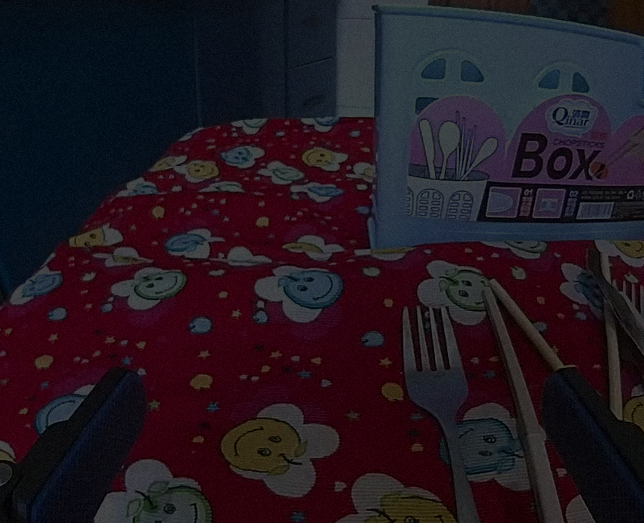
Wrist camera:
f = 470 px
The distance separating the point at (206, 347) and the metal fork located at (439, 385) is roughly 9.6 cm.
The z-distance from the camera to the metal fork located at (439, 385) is 17.7 cm.
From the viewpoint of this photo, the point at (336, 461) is 14.6 cm away.
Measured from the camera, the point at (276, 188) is 36.0 cm away.
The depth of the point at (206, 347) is 19.5 cm.
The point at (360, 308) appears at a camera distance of 21.0 cm.
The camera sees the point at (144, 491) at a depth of 13.3 cm.
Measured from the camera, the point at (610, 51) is 19.7 cm away.
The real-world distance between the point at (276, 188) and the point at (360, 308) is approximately 17.6 cm.
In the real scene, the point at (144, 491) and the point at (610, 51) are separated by 28.5 cm, point to point.
